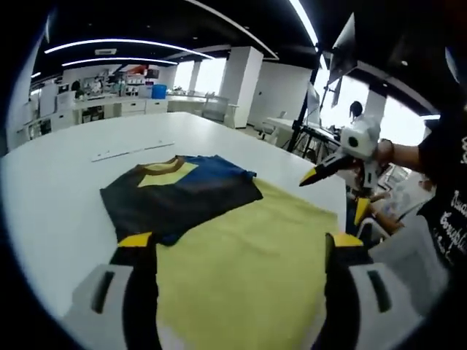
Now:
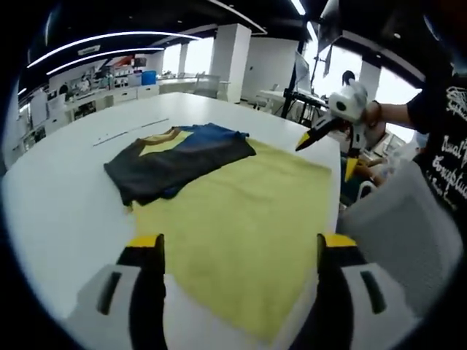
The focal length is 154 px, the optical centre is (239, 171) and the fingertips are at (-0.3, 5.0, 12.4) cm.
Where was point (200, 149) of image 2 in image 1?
[204, 187]
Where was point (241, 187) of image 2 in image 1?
[246, 238]
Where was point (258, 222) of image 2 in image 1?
[261, 279]
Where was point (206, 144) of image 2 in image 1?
[210, 181]
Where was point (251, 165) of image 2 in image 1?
[257, 212]
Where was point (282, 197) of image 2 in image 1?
[288, 250]
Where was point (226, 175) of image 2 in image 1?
[230, 222]
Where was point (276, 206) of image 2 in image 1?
[280, 260]
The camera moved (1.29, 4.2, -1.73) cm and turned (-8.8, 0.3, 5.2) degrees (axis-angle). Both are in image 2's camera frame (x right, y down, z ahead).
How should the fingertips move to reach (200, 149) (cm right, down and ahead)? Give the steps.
Match in image 1: (204, 187)
Lens distortion: too large to triangulate
Depth by eye ≈ 32.3 cm
Right of the camera ≈ -8.5 cm
Down from the camera ≈ -4.9 cm
Offset = (right, down, depth) − fingertips = (-8.5, -4.9, 32.3) − (-0.3, 5.0, 12.4) = (-8.2, -9.9, 19.9) cm
Between the fingers? no
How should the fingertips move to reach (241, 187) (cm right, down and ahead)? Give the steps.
Match in image 1: (246, 238)
Lens distortion: too large to triangulate
Depth by eye ≈ 25.3 cm
Right of the camera = (x − centre x) × depth ÷ focal length = (241 − 239) × 25.3 ÷ 154 = 0.3 cm
Down from the camera = (y − centre y) × depth ÷ focal length = (187 − 171) × 25.3 ÷ 154 = 2.6 cm
Offset = (right, down, depth) − fingertips = (0.3, 2.6, 25.3) − (-0.3, 5.0, 12.4) = (0.6, -2.4, 12.9) cm
Between the fingers? no
